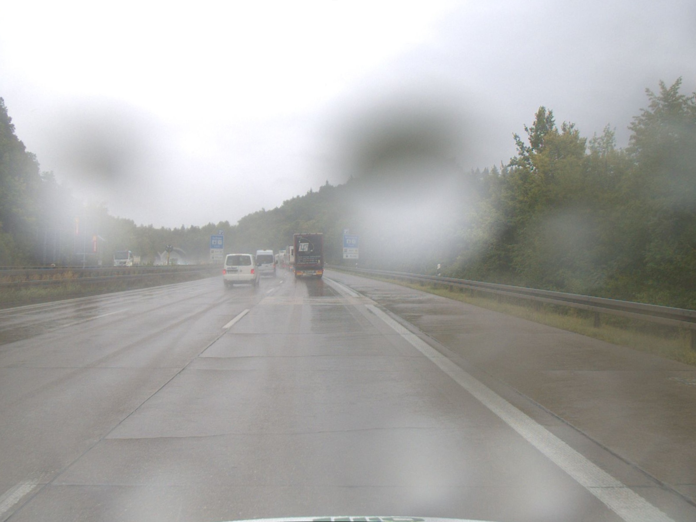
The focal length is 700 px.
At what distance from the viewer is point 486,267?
40154mm

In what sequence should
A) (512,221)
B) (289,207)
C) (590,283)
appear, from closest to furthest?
(590,283), (512,221), (289,207)

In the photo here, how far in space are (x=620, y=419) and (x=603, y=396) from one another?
4.01 ft

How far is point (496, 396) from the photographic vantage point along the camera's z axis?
8143 millimetres

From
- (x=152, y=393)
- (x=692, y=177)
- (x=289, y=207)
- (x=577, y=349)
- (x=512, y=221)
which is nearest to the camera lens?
(x=152, y=393)

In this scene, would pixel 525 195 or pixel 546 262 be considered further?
pixel 525 195

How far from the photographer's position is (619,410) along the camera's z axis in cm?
738

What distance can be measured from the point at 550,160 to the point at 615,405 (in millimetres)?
30332

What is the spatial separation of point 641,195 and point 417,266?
42571 millimetres

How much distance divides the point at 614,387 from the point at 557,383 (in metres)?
0.67

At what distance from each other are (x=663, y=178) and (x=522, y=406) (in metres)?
14.8

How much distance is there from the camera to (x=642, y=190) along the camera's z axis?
876 inches

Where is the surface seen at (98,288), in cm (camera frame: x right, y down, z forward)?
(-1232, 130, 3445)

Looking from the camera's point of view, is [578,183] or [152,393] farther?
[578,183]

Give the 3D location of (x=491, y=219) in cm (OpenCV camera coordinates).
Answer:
(823, -226, 4049)

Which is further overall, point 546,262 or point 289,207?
point 289,207

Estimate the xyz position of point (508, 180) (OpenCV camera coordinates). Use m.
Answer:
(7.87, -3.77, 34.53)

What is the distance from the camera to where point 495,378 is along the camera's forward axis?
9.47m

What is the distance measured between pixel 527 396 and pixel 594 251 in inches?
771

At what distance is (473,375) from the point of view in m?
9.56

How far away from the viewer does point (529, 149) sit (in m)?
41.4

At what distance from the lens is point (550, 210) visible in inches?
1201

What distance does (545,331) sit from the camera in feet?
50.0
